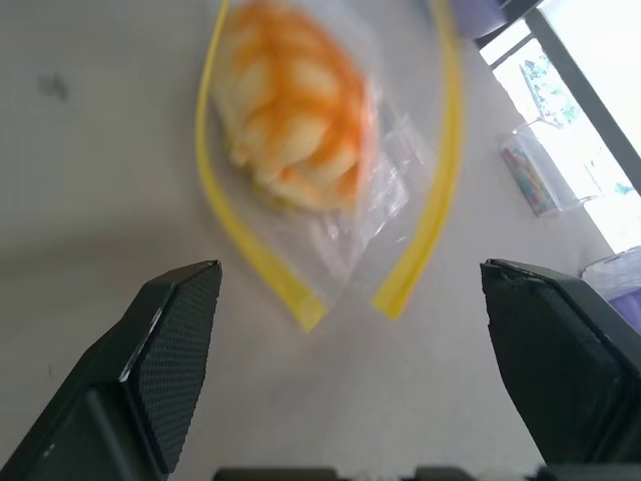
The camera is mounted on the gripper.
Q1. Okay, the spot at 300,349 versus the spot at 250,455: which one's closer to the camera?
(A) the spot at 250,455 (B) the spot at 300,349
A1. (A) the spot at 250,455

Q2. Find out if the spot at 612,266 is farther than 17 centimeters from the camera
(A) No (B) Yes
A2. (B) Yes

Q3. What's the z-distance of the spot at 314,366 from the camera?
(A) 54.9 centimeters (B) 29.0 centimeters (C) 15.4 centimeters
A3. (C) 15.4 centimeters

